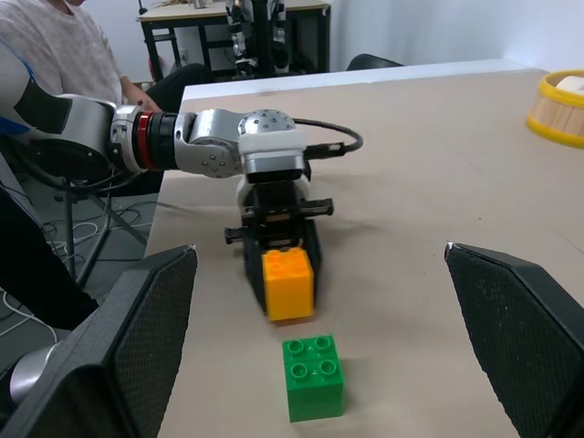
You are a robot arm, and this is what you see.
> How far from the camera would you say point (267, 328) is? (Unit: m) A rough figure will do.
Approx. 0.26m
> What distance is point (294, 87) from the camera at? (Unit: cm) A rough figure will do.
Approx. 78cm
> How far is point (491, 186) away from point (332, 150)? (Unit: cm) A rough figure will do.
Approx. 21cm
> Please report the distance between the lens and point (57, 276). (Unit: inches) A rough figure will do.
Approx. 36in
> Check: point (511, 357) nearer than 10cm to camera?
Yes
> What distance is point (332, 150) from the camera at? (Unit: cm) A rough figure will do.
Approx. 33cm
